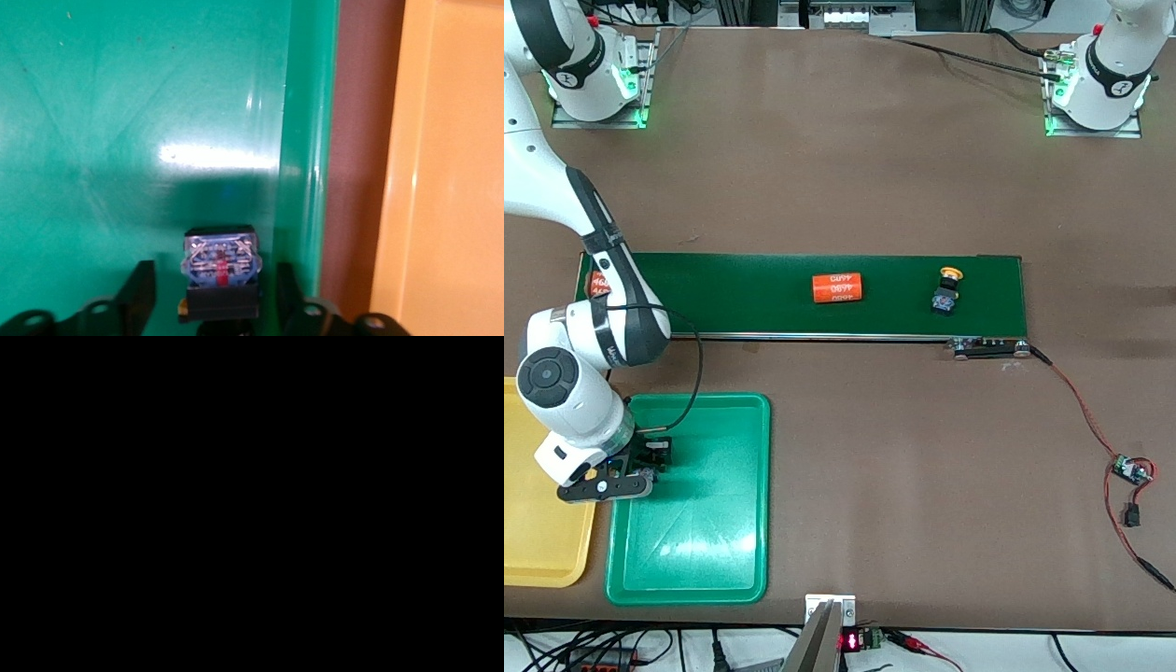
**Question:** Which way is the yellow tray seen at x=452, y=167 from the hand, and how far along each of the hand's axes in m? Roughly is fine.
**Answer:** 0.13 m to the right / 0.05 m up / 0.02 m forward.

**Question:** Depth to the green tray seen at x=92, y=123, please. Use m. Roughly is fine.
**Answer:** 0.18 m.

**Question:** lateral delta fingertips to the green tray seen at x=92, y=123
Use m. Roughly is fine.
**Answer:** 0.07 m to the left.

